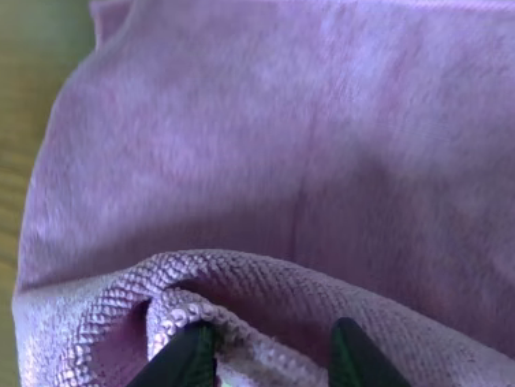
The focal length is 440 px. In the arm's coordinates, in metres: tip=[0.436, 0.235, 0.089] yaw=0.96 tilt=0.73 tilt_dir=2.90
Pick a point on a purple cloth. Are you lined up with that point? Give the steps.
Purple cloth: pixel (418, 160)
Spot straight below the gripper: (281, 349)
Offset right in the picture: about 0.035 m
Offset up in the picture: about 0.070 m
Picture right, in the arm's axes = (cos(yaw), sin(yaw)) = (cos(0.96), sin(0.96)) = (0.574, 0.819)
Picture up, in the arm's axes = (-sin(yaw), cos(yaw)) = (-0.819, 0.574)
Move = offset right * picture right + offset up * picture up = 0.035 * (0.574, 0.819) + 0.070 * (-0.819, 0.574) = (-0.037, 0.069) m
New position = tip + move = (0.436, 0.235) + (-0.037, 0.069) = (0.399, 0.304) m
Distance to move = sqrt((-0.037)^2 + 0.069^2) = 0.078 m
Lined up (within 0.02 m)? 0.078 >= 0.02, so no
